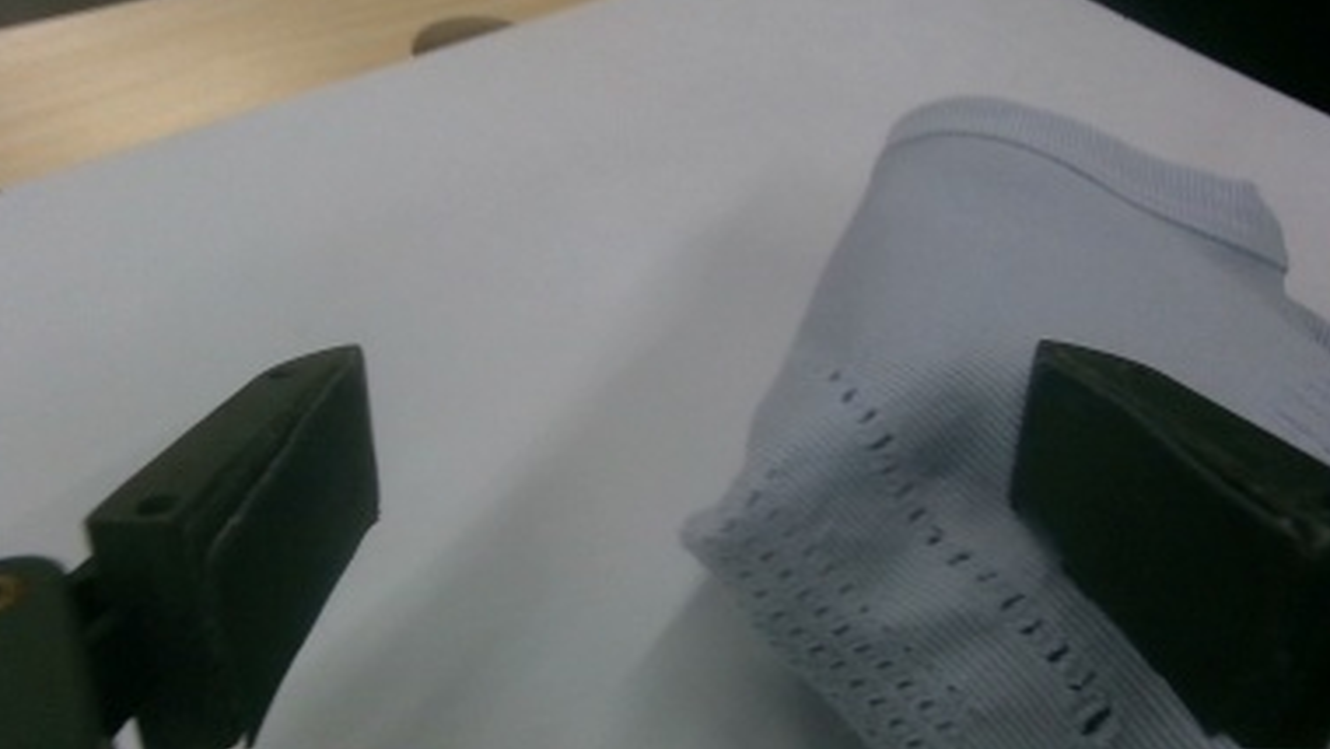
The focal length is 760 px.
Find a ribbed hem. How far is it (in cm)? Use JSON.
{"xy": [1216, 204], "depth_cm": 14.0}
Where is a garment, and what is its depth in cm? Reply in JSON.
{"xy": [1034, 236], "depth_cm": 12.5}
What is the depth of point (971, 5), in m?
0.323
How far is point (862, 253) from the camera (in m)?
0.127
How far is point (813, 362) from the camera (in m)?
0.112
